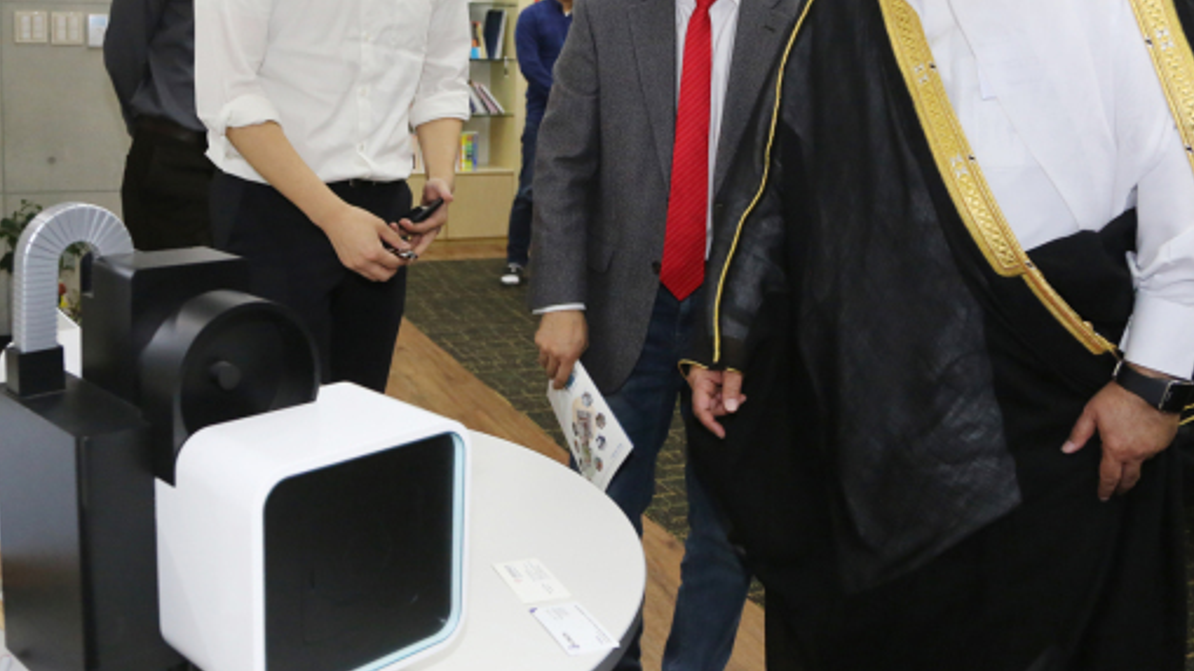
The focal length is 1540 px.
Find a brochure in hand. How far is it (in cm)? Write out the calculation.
Location: (589, 428)
Opposite edges: (573, 367), (611, 479)
Size in the image = sqrt((611 - 573)^2 + (479 - 367)^2) = 118 px
Actual size: about 17.3 cm
Depth = focal length * actual size / size in the image = 1540 * 17.3 / 118 = 225.8 cm
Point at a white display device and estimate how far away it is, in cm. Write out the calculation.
Location: (315, 547)
Opposite edges: (184, 655), (463, 428)
Size in the image = sqrt((463 - 184)^2 + (655 - 428)^2) = 360 px
Actual size: about 32.8 cm
Depth = focal length * actual size / size in the image = 1540 * 32.8 / 360 = 140.3 cm
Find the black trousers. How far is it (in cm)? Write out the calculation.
Location: (317, 273)
Opposite edges: (224, 172), (390, 374)
Size in the image = sqrt((390 - 224)^2 + (374 - 172)^2) = 261 px
Actual size: about 39.8 cm
Depth = focal length * actual size / size in the image = 1540 * 39.8 / 261 = 234.8 cm
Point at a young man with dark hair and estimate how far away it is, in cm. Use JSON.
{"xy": [336, 45], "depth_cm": 233.6}
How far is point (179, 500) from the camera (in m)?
1.400
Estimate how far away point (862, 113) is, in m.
2.087
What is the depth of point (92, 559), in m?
1.400
